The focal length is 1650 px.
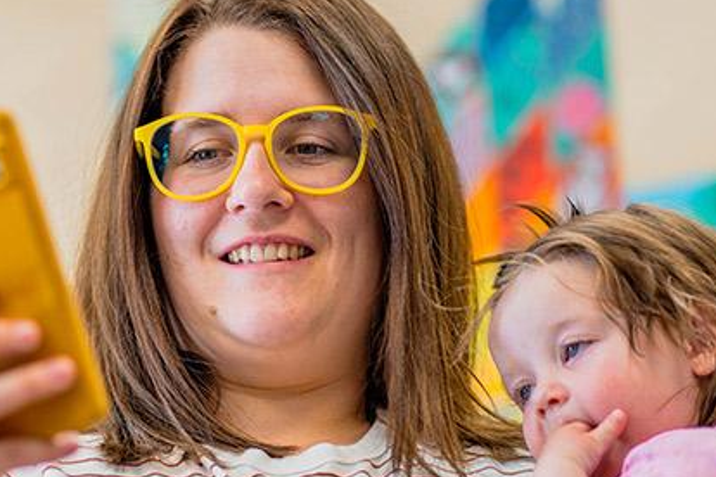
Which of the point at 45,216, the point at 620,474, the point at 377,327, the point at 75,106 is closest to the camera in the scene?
the point at 45,216

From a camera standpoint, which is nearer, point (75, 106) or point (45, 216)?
point (45, 216)

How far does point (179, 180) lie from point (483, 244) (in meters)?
1.12

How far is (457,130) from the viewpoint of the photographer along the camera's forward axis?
2485mm

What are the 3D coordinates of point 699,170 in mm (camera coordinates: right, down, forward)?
(476, -95, 2372)

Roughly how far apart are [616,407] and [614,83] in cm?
125

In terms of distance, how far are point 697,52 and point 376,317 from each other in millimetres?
1119

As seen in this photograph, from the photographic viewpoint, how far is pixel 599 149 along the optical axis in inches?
94.5

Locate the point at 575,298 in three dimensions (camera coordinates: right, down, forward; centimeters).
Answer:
(16, 5, 126)

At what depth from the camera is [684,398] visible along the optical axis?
126cm

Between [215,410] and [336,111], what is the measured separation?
0.27 m

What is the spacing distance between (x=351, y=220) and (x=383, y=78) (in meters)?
0.12

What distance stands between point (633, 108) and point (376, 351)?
1.07 metres

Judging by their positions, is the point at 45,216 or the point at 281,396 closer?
the point at 45,216

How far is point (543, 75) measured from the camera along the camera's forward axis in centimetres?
244

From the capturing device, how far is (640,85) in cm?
242

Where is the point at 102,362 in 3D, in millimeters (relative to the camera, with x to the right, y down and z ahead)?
(-214, 104, 1373)

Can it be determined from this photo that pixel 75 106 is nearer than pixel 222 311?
No

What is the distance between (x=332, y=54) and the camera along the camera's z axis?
140cm

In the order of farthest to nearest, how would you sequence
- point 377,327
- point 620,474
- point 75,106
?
point 75,106, point 377,327, point 620,474

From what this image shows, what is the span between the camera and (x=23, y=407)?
0.83m

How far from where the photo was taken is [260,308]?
133 centimetres

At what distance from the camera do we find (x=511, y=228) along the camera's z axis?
7.85ft
